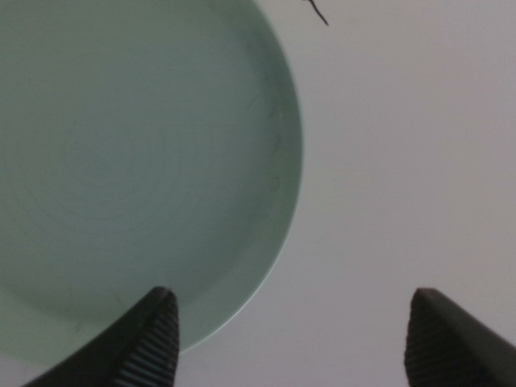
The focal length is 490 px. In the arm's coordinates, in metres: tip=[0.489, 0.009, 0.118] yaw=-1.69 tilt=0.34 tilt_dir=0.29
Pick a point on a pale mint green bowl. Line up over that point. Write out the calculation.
Pale mint green bowl: at (111, 129)
Where the gripper would land: (312, 252)
Offset right in the image: about -0.094 m
Offset up in the image: about 0.055 m
Image right, in the arm's axes = (cos(yaw), sin(yaw)) = (cos(-1.69), sin(-1.69)) = (-0.119, -0.993)
Image up, in the arm's axes = (-sin(yaw), cos(yaw)) = (0.993, -0.119)
Move = offset right * image right + offset up * image up = -0.094 * (-0.119, -0.993) + 0.055 * (0.993, -0.119) = (0.066, 0.087) m
Goal = tip + move = (0.489, 0.009) + (0.066, 0.087) = (0.555, 0.096) m
Distance to move = sqrt(0.066^2 + 0.087^2) = 0.109 m
Lined up to begin with (within 0.02 m)? 0.109 >= 0.02, so no
